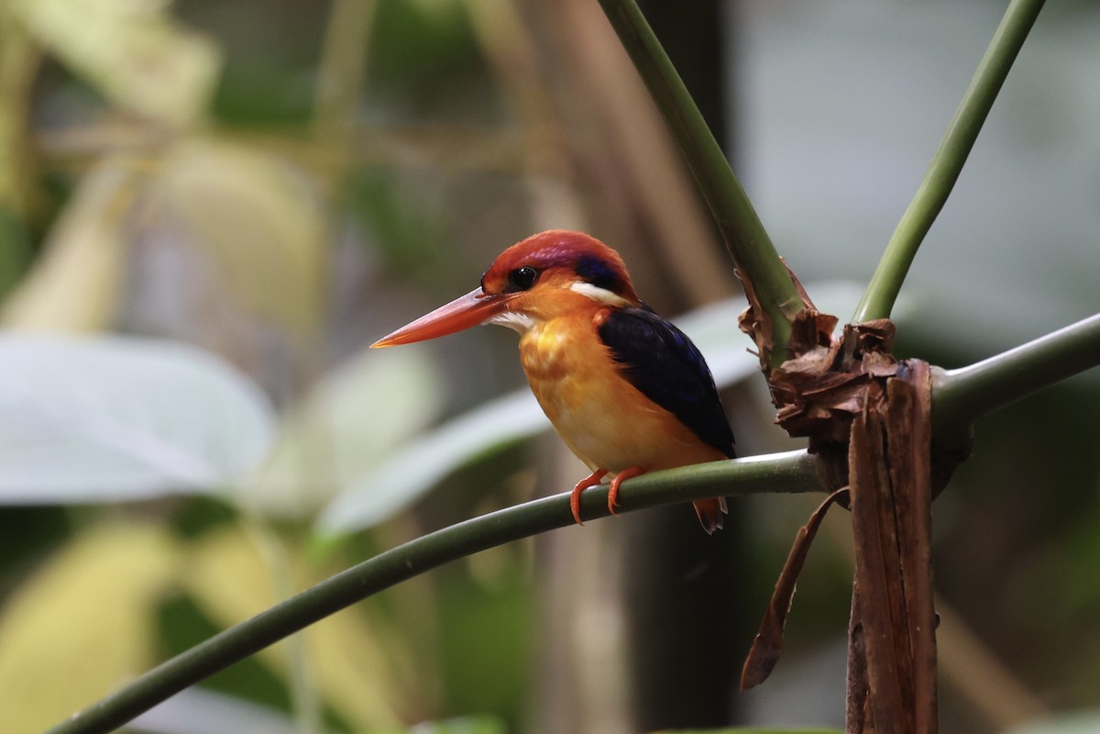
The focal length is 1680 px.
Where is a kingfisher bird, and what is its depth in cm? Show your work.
Position in the image: (595, 362)
Opposite edges: (493, 263), (724, 501)
Apparent size = √((724 - 493)² + (501 - 263)²) = 332 px
True size ≈ 8.5 cm
Distance from the camera = focal length × true size / apparent size = 1680 × 8.5 / 332 = 43.0 cm
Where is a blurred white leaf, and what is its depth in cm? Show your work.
Position in the image: (523, 424)
Opposite edges: (317, 525), (853, 287)
Apparent size = √((853 - 317)² + (525 - 287)²) = 586 px
True size ≈ 17.4 cm
Distance from the camera = focal length × true size / apparent size = 1680 × 17.4 / 586 = 49.9 cm
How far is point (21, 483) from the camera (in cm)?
46.7
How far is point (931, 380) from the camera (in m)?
0.31
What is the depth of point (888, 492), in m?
0.31
